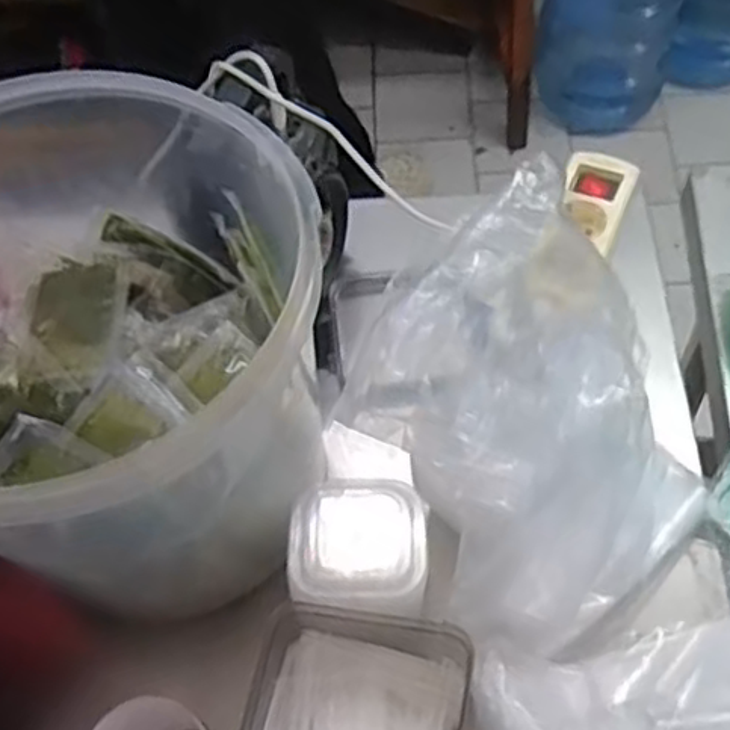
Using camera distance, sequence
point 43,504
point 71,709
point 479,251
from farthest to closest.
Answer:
point 71,709 > point 479,251 > point 43,504

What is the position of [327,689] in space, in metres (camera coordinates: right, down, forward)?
(-0.022, 0.184, 0.498)

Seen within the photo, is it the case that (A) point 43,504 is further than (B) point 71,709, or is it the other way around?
(B) point 71,709

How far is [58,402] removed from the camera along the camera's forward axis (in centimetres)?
52.5

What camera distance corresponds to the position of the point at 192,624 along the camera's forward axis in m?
0.60

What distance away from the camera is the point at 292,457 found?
1.706 ft

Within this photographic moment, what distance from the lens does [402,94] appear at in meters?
2.36

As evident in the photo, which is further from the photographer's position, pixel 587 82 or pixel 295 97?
pixel 587 82

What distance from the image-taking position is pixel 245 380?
41.7cm

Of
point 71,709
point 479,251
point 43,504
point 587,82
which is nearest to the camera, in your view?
point 43,504

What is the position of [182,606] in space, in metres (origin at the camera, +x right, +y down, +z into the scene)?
(-0.115, 0.154, 0.570)

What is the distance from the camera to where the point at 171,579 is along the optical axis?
523mm

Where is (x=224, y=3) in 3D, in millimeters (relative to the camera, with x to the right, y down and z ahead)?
(-216, -556, 1570)

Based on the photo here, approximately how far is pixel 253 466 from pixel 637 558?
0.824 ft

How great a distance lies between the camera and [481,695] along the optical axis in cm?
46.2

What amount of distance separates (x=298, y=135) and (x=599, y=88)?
1.61m

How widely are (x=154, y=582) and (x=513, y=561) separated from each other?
0.674ft

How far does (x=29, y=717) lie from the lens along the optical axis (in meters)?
0.56

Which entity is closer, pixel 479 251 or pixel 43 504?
pixel 43 504

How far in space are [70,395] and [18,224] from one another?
0.15m

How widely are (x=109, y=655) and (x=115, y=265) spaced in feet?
0.83

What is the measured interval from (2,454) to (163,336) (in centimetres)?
14.6

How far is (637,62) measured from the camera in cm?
202.7
